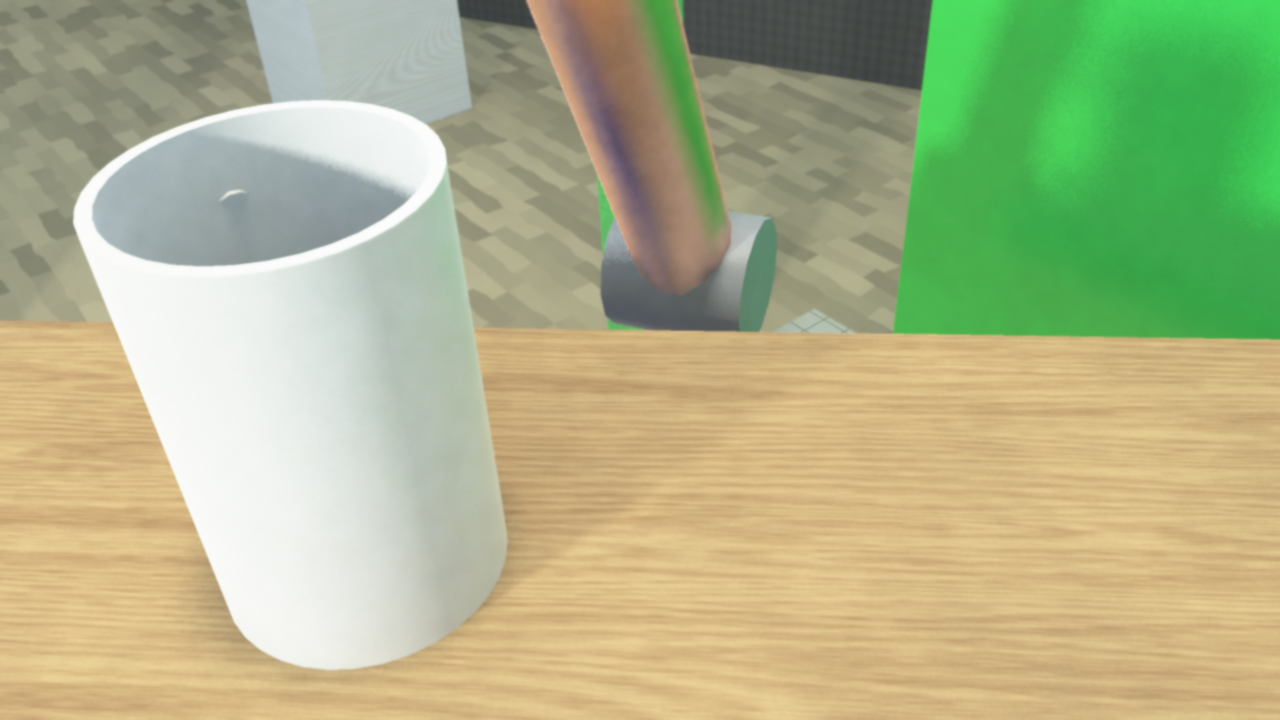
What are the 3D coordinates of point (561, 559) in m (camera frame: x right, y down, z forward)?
(-0.020, 0.050, 0.279)

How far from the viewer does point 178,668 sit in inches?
10.11

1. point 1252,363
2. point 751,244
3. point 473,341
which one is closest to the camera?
point 473,341

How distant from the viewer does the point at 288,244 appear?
0.261 meters

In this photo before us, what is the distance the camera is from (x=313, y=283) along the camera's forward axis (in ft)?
0.639

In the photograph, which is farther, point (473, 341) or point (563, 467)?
point (563, 467)

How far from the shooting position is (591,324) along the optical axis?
2134 mm

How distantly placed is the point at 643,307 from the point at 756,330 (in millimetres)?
57

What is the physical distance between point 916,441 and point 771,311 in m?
1.848

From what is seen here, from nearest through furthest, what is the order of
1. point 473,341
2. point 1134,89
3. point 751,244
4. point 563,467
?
1. point 473,341
2. point 563,467
3. point 751,244
4. point 1134,89

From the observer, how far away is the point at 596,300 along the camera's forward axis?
219.8 centimetres

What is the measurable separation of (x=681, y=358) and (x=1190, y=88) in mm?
396

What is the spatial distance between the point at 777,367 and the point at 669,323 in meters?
0.165

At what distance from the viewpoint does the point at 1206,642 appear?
25.1 centimetres

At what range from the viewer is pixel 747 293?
48.5cm

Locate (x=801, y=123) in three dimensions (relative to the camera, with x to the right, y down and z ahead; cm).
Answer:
(40.3, -59.0, 277.9)

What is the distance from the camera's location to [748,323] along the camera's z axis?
0.498 m

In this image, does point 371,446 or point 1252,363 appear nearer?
point 371,446

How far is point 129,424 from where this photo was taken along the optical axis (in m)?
0.328

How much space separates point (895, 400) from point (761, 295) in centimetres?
19.5

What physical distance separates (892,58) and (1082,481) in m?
2.774

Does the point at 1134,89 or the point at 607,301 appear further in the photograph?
the point at 1134,89

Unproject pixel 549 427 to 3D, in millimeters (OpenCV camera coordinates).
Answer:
(-26, 19, 319)
